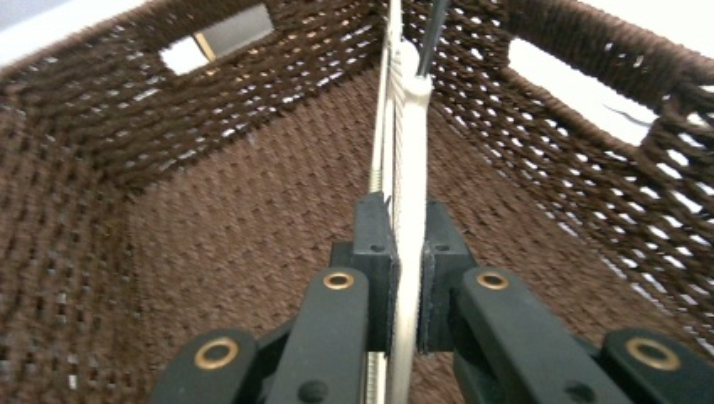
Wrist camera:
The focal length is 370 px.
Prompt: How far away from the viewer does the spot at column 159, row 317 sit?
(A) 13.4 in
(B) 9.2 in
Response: (B)

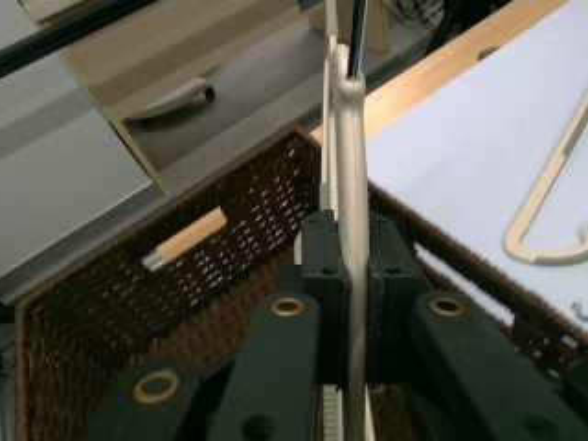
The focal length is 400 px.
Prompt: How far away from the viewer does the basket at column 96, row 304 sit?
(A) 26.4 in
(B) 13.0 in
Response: (B)

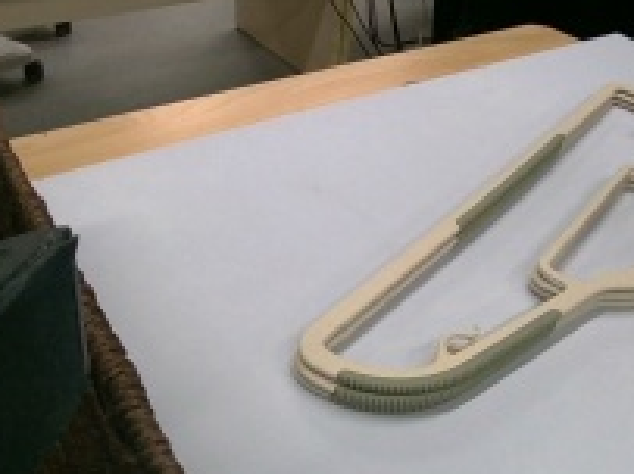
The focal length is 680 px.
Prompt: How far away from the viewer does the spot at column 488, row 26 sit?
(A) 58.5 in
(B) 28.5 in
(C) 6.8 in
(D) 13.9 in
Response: (A)

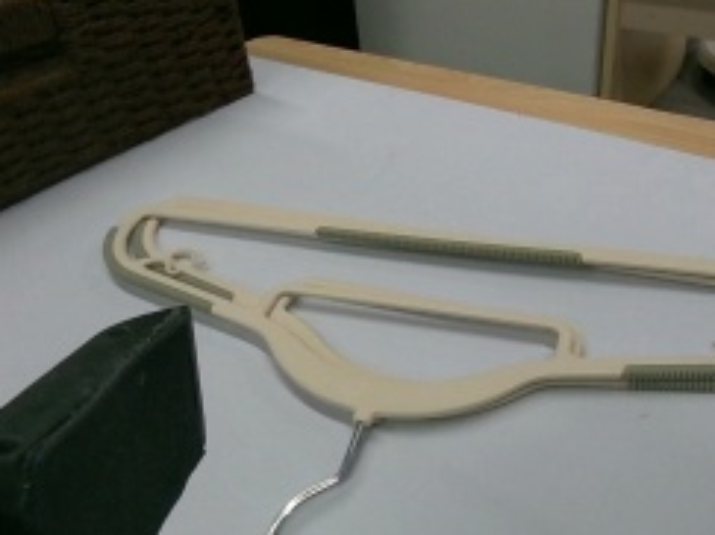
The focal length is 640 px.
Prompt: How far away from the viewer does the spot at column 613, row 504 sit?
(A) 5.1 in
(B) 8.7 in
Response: (B)

